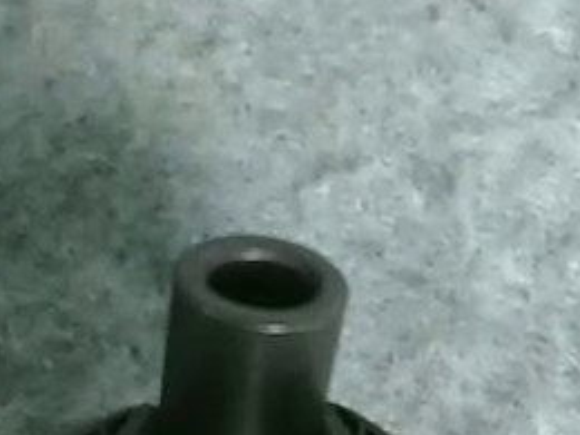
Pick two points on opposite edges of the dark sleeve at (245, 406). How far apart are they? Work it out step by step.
Physical span ≈ 1.9 cm
Endpoints: (161, 395), (324, 418)
Span in the image = √((324 - 161)² + (418 - 395)²) = 165 px
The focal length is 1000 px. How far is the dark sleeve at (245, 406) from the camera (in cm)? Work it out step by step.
Distance from the camera = focal length × physical span / span in the image = 1000 × 1.9 / 165 = 11.5 cm
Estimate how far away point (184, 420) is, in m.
0.112
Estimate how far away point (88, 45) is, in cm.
16.2
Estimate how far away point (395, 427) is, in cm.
15.6
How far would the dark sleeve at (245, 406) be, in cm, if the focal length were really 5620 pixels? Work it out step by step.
Distance from the camera = focal length × physical span / span in the image = 5620 × 1.9 / 165 = 64.7 cm
